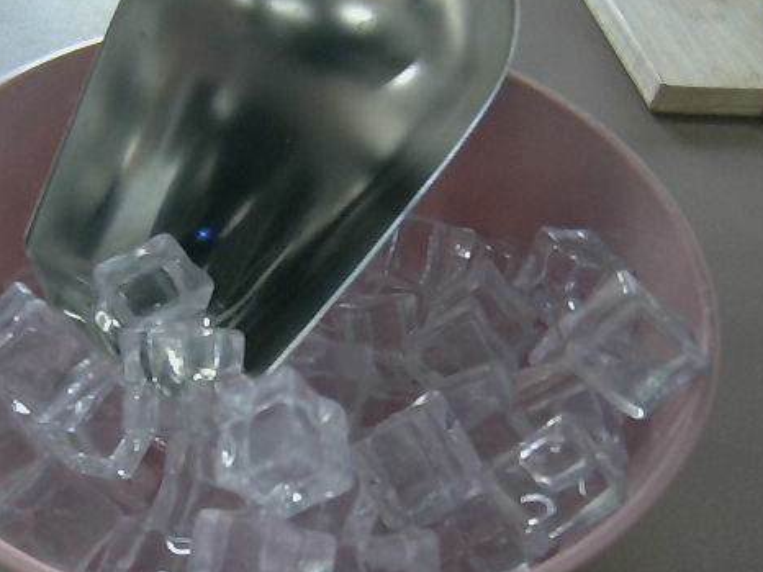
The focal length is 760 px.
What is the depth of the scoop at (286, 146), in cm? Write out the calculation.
Physical size ≈ 9.2 cm
Opposite edges: (91, 68), (418, 199)
Size in the image = sqrt((418 - 91)^2 + (199 - 68)^2) = 352 px
Depth = focal length * physical size / size in the image = 760 * 9.2 / 352 = 19.9 cm
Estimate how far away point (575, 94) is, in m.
0.401
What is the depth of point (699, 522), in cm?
24.7
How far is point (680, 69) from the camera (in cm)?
38.9
